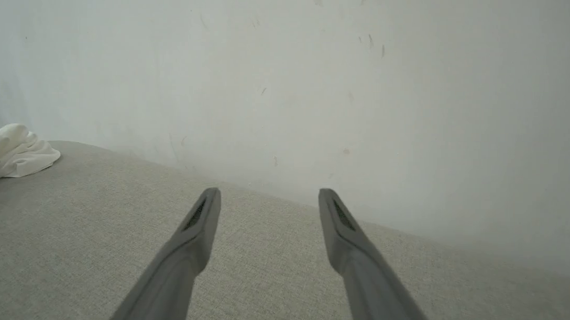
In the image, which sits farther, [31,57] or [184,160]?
[31,57]

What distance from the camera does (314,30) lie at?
370 mm

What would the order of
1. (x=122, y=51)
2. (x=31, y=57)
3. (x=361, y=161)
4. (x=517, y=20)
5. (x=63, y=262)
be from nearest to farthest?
1. (x=63, y=262)
2. (x=517, y=20)
3. (x=361, y=161)
4. (x=122, y=51)
5. (x=31, y=57)

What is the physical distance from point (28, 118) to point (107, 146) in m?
0.43

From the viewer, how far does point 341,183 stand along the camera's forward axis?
17.65 inches

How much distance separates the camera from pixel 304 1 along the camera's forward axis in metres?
0.36

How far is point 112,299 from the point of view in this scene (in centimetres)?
18.4

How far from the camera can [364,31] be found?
0.34 meters

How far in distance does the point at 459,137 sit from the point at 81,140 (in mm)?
927

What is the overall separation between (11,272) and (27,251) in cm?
2.5

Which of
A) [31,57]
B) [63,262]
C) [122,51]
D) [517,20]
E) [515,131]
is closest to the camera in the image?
[63,262]

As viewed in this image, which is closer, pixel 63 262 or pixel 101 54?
pixel 63 262

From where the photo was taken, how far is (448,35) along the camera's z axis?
0.31 metres

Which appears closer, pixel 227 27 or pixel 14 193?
pixel 14 193

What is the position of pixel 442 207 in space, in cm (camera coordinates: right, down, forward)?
(23.3, 7.1, 39.3)

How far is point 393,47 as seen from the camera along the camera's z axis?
13.36 inches

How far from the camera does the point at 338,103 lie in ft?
1.30

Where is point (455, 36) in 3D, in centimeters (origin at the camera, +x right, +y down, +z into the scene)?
(19.8, -14.4, 30.9)

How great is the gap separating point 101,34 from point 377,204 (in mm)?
668

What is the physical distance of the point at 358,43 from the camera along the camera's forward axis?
0.35m

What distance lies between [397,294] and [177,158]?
1.978 ft

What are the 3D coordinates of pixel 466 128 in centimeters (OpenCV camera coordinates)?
(23.2, -4.1, 34.2)

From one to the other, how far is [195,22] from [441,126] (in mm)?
421
